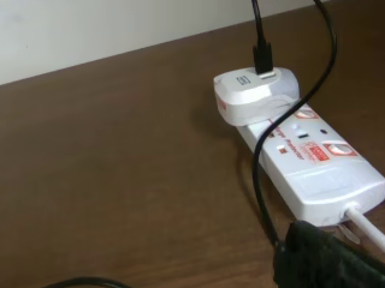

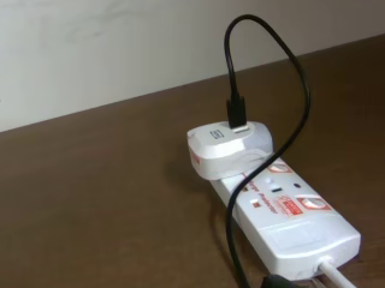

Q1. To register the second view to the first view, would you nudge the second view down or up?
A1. up

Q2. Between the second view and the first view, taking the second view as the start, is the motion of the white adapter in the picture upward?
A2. yes

